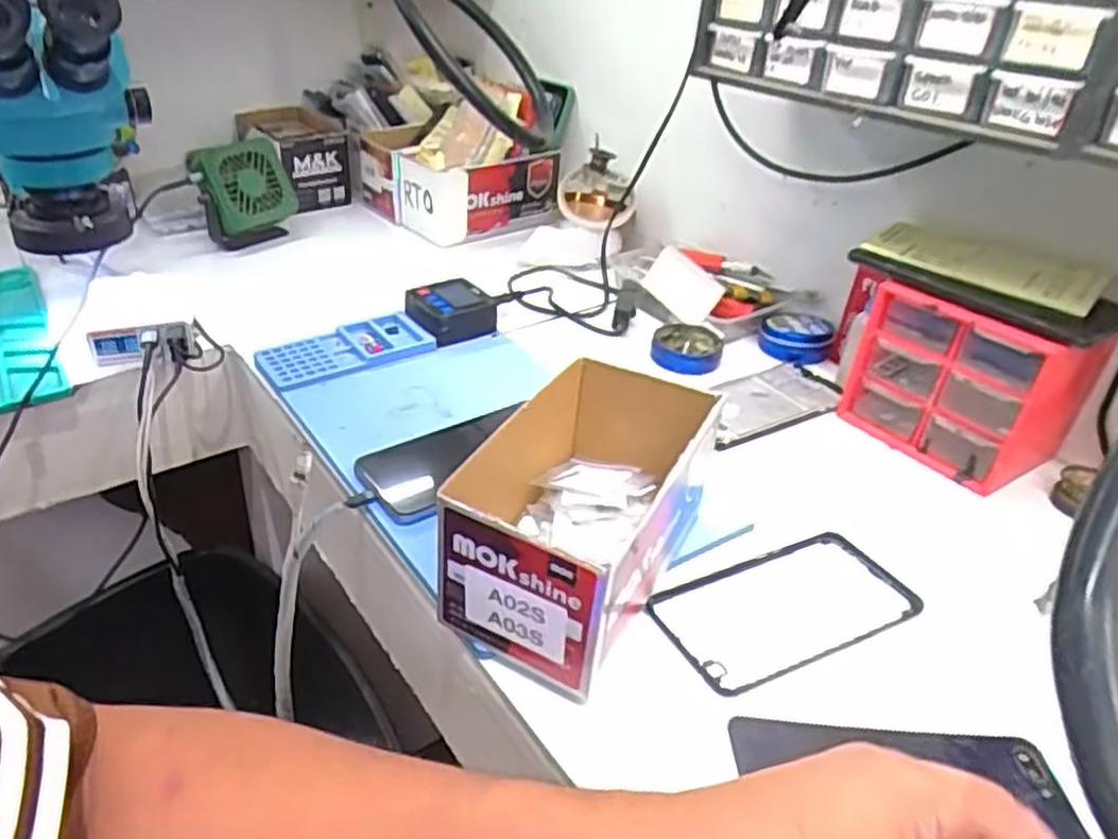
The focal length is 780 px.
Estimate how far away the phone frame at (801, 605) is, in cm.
46.5
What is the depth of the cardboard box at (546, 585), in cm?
45.8
